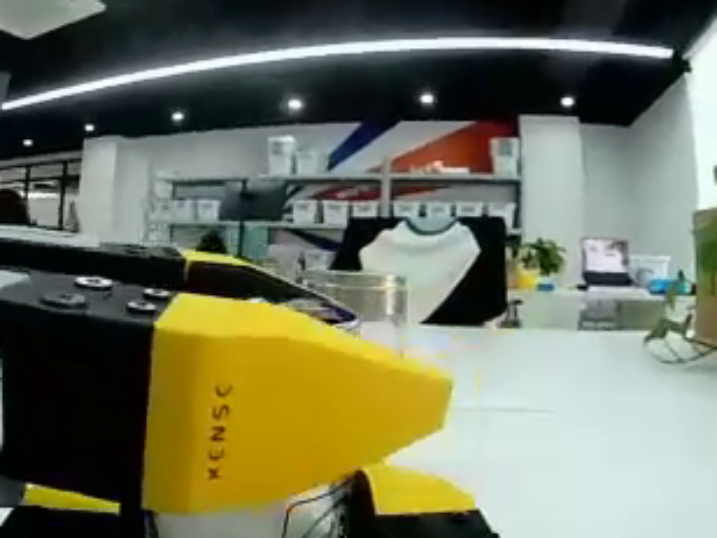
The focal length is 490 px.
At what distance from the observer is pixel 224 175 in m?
5.617

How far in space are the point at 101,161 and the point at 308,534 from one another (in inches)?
238.08

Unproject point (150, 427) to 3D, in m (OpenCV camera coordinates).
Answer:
(-0.023, 0.019, 0.051)

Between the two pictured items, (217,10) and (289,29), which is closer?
(217,10)

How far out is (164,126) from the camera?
5452mm

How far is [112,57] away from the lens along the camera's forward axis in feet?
13.135

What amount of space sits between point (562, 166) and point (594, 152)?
455 millimetres

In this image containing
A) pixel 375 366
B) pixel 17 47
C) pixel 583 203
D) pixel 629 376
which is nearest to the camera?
pixel 375 366

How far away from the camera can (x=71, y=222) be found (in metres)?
4.982

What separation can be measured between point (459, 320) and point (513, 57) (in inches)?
160.88

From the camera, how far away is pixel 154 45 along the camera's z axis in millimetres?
3885

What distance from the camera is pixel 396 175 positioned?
5280 mm

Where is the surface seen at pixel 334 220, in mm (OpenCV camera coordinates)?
(-264, -534, 5377)

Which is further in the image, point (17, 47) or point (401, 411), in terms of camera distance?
point (17, 47)

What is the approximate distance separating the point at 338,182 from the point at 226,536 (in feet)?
18.017

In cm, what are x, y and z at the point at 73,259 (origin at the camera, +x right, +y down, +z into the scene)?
(-6.6, -0.2, 10.0)

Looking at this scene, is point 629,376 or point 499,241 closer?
point 629,376

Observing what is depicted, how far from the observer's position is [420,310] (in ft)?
3.745

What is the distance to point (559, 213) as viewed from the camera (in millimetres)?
4805

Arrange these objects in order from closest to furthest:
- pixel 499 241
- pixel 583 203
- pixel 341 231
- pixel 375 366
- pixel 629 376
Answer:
pixel 375 366 → pixel 629 376 → pixel 499 241 → pixel 583 203 → pixel 341 231

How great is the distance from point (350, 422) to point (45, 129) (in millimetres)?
6290

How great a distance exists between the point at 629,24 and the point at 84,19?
4.644 metres

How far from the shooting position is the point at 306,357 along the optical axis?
6.0cm
